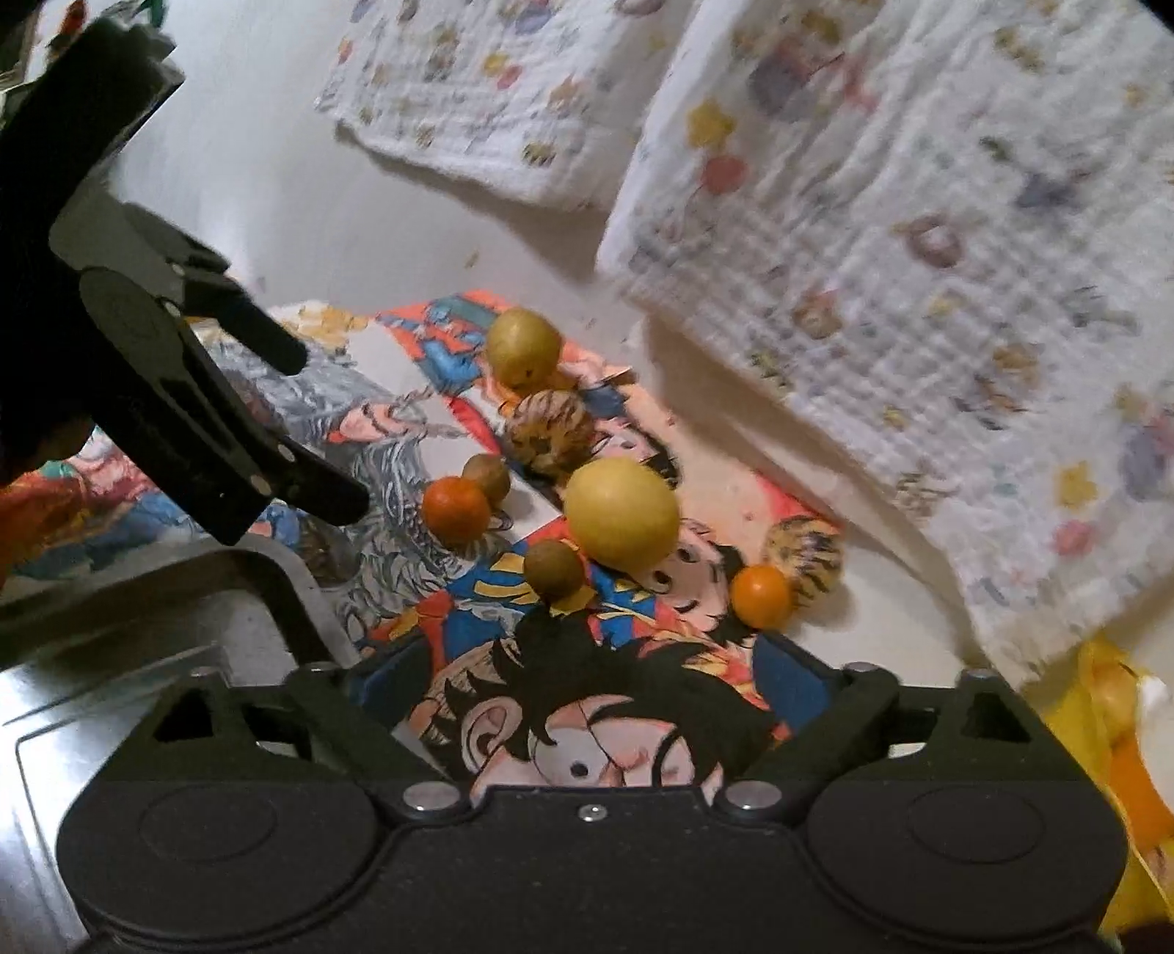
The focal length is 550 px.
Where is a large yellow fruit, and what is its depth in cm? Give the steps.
Pixel: (621, 511)
Edge pixels: (586, 465), (659, 562)
Apparent size = sqrt((659 - 586)**2 + (562 - 465)**2) = 121 px
True size ~ 6.2 cm
Depth = focal length * true size / apparent size = 550 * 6.2 / 121 = 28.2 cm
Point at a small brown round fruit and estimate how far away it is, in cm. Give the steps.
Pixel: (552, 568)
Edge pixels: (533, 545), (573, 594)
Apparent size = sqrt((573 - 533)**2 + (594 - 545)**2) = 63 px
True size ~ 3.0 cm
Depth = focal length * true size / apparent size = 550 * 3.0 / 63 = 26.2 cm
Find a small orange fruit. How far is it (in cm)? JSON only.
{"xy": [760, 591], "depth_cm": 28.5}
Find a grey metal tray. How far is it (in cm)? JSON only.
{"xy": [202, 594], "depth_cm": 18.7}
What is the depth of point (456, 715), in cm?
20.2
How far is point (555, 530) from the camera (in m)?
0.297
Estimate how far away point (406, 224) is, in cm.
52.0
